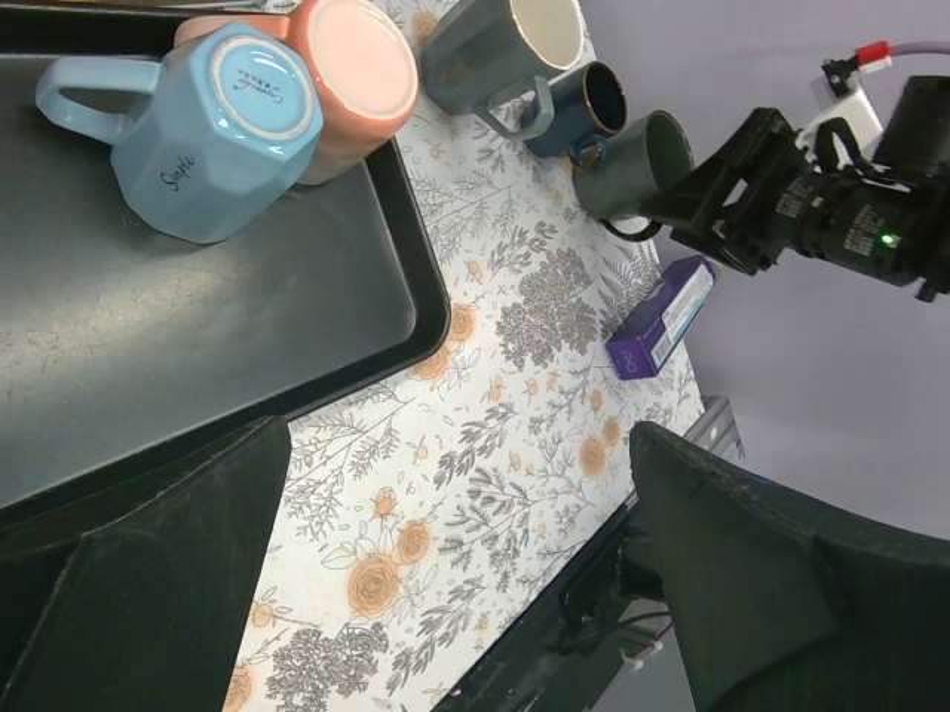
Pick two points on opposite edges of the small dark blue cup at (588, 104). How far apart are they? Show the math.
True size ≈ 8.2 cm
Edge pixels: (565, 155), (606, 66)
Size in the image = sqrt((606 - 565)^2 + (155 - 66)^2) = 98 px
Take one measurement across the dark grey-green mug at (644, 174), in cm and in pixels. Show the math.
True size ≈ 11.5 cm
Edge pixels: (595, 219), (687, 136)
Size in the image = sqrt((687 - 595)^2 + (219 - 136)^2) = 124 px
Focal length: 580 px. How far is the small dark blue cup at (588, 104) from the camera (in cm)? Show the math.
Depth = focal length * true size / size in the image = 580 * 8.2 / 98 = 48.5 cm
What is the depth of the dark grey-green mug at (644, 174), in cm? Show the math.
Depth = focal length * true size / size in the image = 580 * 11.5 / 124 = 53.8 cm
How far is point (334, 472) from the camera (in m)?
0.39
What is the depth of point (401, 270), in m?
0.43
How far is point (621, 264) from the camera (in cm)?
63.2
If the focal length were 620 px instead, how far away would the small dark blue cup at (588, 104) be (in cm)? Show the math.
Depth = focal length * true size / size in the image = 620 * 8.2 / 98 = 51.9 cm
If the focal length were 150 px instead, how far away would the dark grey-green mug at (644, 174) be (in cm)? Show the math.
Depth = focal length * true size / size in the image = 150 * 11.5 / 124 = 13.9 cm
